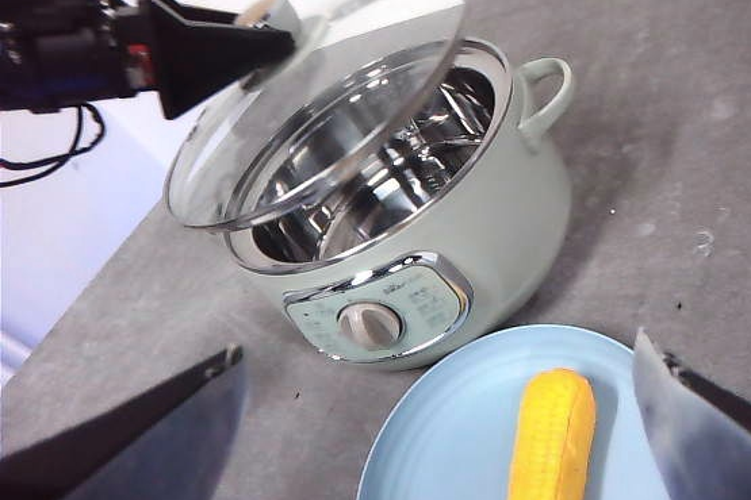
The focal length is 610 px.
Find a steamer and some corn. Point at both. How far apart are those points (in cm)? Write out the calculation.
Steamer: pixel (499, 192), depth: about 37.2 cm
Corn: pixel (552, 462), depth: about 31.3 cm
Gap in the image plane: about 14.5 cm
Depth gap = 37.2 - 31.3 = 5.9 cm
Total distance = sqrt(gap in the image plane^2 + depth gap^2) = sqrt(14.5^2 + 5.9^2) = 15.7 cm
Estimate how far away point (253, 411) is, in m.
0.50
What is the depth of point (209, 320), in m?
0.62
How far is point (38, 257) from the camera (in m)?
1.30
